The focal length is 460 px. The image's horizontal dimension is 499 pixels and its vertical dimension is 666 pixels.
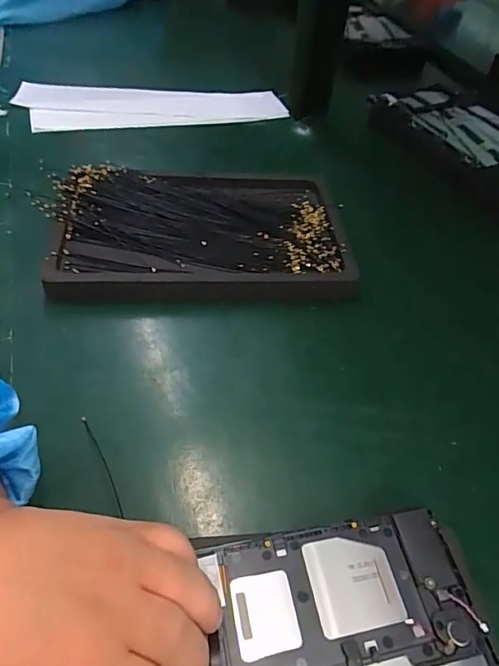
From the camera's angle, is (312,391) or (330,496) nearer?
(330,496)

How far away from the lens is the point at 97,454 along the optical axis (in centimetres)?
28.7

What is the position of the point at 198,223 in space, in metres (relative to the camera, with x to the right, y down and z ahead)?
(-0.045, -0.098, 0.413)

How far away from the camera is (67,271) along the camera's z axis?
14.15 inches

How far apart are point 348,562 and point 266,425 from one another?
3.93 inches

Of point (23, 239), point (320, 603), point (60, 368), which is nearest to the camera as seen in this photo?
point (320, 603)

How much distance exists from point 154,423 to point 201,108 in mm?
436

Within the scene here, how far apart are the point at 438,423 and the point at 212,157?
15.26 inches

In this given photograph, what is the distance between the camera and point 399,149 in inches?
21.05

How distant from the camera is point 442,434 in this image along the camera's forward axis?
30.9 centimetres

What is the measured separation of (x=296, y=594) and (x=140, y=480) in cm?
11.1

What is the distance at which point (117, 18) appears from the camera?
0.838 m

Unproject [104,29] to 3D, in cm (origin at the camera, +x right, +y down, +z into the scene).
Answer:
(-26.4, -55.1, 84.1)

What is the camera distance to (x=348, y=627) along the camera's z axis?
21.3 centimetres

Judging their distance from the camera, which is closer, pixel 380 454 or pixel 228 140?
pixel 380 454

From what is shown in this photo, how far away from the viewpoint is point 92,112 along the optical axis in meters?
0.559

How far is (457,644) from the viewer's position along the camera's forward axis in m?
0.209

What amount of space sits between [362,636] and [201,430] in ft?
0.471

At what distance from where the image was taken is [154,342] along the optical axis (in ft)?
1.128

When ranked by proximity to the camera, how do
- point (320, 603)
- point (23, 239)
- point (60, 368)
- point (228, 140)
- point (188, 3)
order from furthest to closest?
point (188, 3) → point (228, 140) → point (23, 239) → point (60, 368) → point (320, 603)

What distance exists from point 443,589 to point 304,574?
67mm

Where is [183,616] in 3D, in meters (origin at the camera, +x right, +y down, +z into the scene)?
(-0.025, 0.109, 0.178)

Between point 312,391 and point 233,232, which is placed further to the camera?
point 233,232
